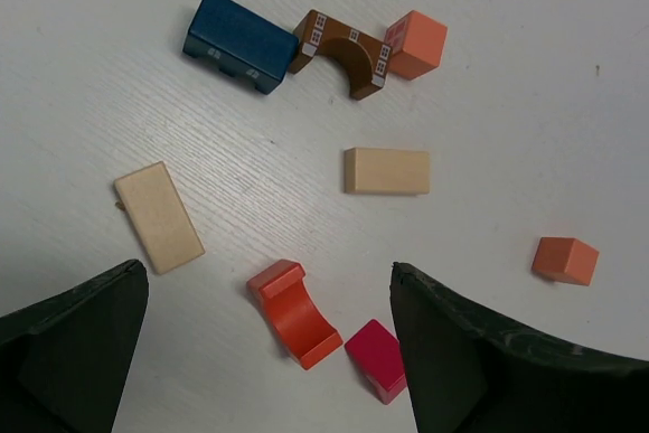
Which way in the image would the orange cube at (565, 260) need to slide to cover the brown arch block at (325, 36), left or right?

left

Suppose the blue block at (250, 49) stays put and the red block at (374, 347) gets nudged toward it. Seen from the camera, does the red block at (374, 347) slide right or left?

left

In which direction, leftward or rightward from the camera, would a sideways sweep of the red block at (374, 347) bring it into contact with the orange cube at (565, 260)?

rightward

